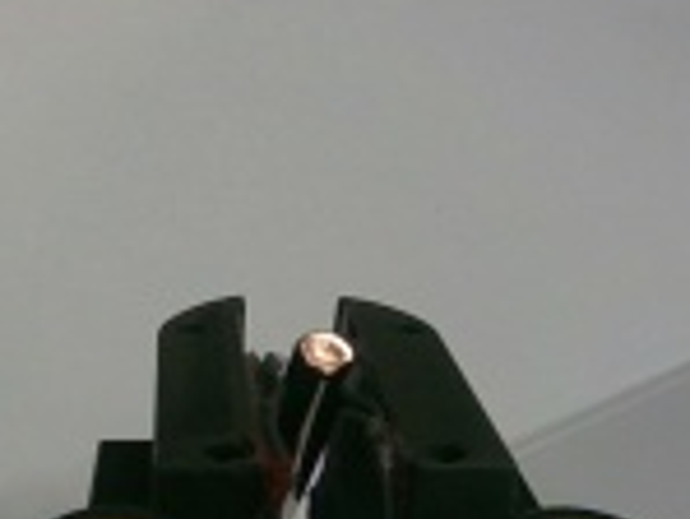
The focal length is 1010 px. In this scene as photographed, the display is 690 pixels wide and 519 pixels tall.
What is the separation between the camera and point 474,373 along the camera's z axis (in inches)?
8.21

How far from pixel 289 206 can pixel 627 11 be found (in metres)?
0.215

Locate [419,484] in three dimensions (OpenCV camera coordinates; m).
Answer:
(0.005, 0.016, 0.073)

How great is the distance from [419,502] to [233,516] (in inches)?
0.54

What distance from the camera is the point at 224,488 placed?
0.240 feet

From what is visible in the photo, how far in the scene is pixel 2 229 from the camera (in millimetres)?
193

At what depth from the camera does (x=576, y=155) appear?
0.296m

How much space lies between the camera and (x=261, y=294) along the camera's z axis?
0.205 meters

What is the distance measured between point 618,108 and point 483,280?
117 millimetres

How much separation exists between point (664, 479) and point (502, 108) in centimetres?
13.2

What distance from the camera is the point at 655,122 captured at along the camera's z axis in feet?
1.085

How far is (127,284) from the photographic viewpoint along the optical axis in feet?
0.633

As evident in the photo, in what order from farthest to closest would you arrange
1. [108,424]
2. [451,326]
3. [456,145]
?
[456,145]
[451,326]
[108,424]

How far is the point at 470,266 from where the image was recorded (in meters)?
0.237

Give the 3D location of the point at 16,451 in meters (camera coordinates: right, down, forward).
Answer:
(-0.053, 0.031, 0.154)

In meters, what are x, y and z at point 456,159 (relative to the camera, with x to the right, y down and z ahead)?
(0.028, -0.025, 0.273)

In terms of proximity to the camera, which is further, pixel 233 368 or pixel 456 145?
pixel 456 145

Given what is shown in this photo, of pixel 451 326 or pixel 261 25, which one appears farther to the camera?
pixel 261 25

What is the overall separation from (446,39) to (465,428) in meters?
0.263

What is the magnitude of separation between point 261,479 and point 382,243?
6.32 inches

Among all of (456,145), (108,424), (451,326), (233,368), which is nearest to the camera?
(233,368)

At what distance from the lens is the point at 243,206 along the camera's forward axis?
0.225m
